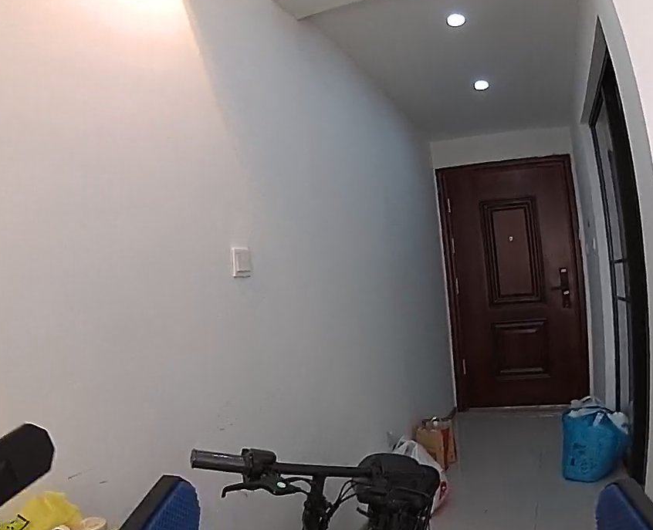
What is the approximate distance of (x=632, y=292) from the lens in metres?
2.03

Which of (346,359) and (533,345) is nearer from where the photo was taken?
(346,359)

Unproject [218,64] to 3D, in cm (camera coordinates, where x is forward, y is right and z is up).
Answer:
(143.8, -36.4, 66.3)

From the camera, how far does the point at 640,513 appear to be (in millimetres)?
69

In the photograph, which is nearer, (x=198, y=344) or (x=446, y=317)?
(x=198, y=344)

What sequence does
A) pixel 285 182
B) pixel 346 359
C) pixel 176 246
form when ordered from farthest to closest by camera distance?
1. pixel 346 359
2. pixel 285 182
3. pixel 176 246

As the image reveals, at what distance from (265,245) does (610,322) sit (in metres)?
2.36

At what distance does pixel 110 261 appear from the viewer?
3.327ft

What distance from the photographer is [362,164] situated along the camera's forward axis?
2518 mm

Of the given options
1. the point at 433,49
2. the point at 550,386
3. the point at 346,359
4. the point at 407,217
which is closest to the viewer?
the point at 346,359

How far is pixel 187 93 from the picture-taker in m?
1.30

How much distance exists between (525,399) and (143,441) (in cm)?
358.5

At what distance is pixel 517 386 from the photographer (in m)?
3.80

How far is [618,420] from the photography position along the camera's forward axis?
2.16 m

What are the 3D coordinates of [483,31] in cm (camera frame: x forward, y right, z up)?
(219.1, 76.4, 126.3)

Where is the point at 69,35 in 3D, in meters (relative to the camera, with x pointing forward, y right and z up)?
(0.903, -0.613, 0.556)

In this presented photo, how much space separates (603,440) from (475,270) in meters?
2.11

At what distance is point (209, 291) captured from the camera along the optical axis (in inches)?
52.00

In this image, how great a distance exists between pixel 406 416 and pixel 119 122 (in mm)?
2346

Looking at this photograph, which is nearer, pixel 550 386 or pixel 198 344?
pixel 198 344

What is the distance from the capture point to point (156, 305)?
3.706ft

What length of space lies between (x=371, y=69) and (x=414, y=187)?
3.464ft

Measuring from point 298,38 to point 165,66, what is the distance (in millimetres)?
925
